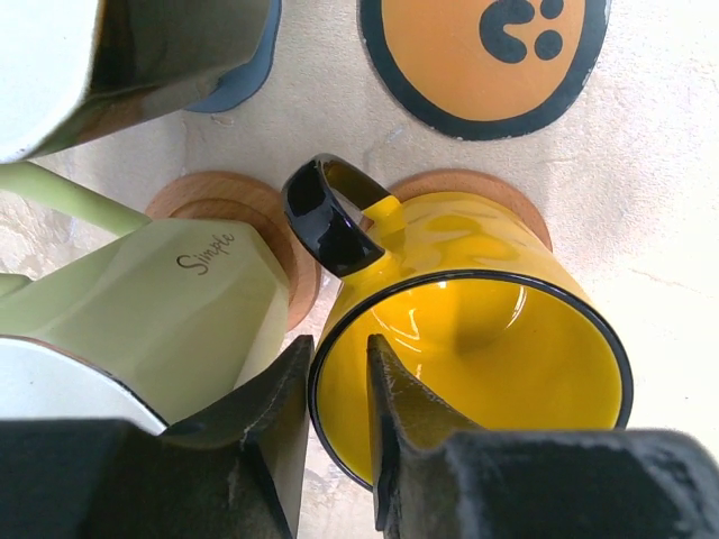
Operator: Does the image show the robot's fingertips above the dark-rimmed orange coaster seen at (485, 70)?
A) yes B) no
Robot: B
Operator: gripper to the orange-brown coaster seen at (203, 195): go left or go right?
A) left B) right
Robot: A
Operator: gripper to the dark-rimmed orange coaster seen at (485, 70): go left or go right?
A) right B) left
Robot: A
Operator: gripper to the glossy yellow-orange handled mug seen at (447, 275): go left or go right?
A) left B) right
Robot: B
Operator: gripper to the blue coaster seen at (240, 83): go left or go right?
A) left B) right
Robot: A
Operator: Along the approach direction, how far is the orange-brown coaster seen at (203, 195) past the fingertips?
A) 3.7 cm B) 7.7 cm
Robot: B
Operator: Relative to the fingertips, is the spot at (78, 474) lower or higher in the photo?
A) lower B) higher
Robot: A
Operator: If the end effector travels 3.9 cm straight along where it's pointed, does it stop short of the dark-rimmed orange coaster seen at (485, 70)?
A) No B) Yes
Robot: B
